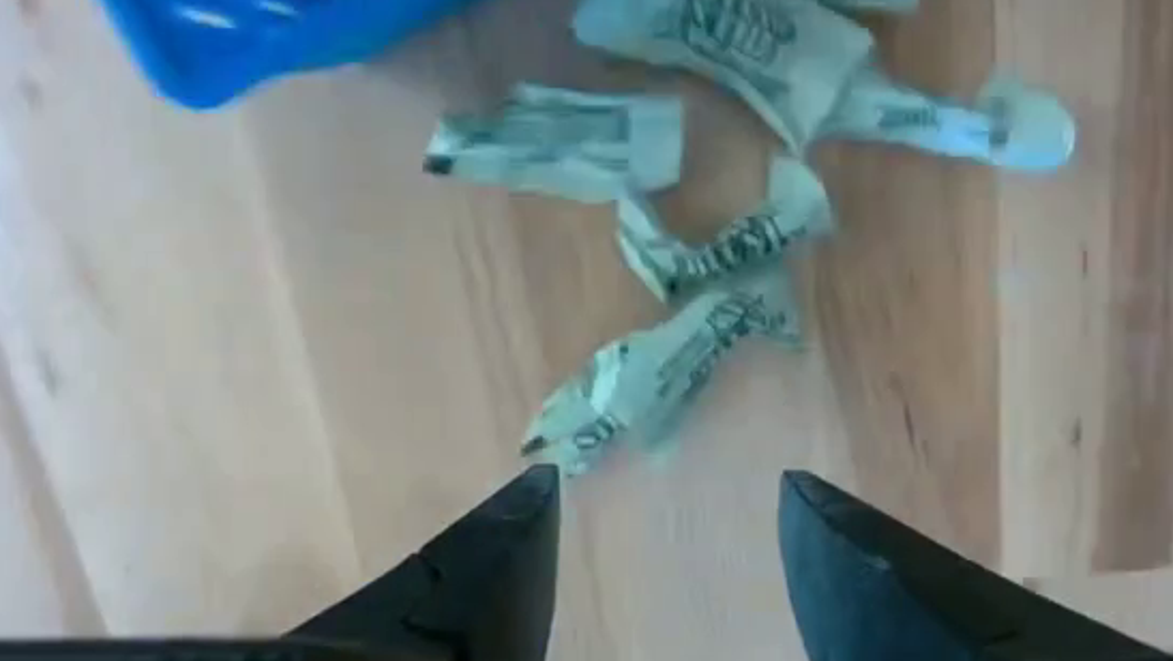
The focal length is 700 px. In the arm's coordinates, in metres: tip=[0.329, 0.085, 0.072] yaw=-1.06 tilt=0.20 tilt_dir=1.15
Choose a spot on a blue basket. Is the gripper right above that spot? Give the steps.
Blue basket: pixel (213, 39)
Going straight down, the gripper lands at: (689, 409)
Error right in the image ≈ -0.084 m
Error up in the image ≈ 0.078 m
Image right, in the arm's axes = (cos(yaw), sin(yaw)) = (cos(-1.06), sin(-1.06)) = (0.489, -0.872)
Image up, in the arm's axes = (-sin(yaw), cos(yaw)) = (0.872, 0.489)
Move = error right × image right + error up × image up = -0.084 × (0.489, -0.872) + 0.078 × (0.872, 0.489) = (0.027, 0.111) m
New position = tip + move = (0.329, 0.085) + (0.027, 0.111) = (0.356, 0.196) m
Length of the move = √(0.027² + 0.111²) = 0.114 m
Lined up (within 0.02 m)? 0.114 ≥ 0.02, so no
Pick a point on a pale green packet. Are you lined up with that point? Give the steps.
Pale green packet: pixel (642, 380)
Going straight down, the gripper lands at: (689, 409)
Error right in the image ≈ -0.012 m
Error up in the image ≈ 0.010 m
Image right, in the arm's axes = (cos(yaw), sin(yaw)) = (cos(-1.06), sin(-1.06)) = (0.489, -0.872)
Image up, in the arm's axes = (-sin(yaw), cos(yaw)) = (0.872, 0.489)
Move = error right × image right + error up × image up = -0.012 × (0.489, -0.872) + 0.010 × (0.872, 0.489) = (0.003, 0.015) m
New position = tip + move = (0.329, 0.085) + (0.003, 0.015) = (0.332, 0.100) m
Length of the move = √(0.003² + 0.015²) = 0.015 m
Lined up (within 0.02 m)? 0.015 < 0.02, so yes
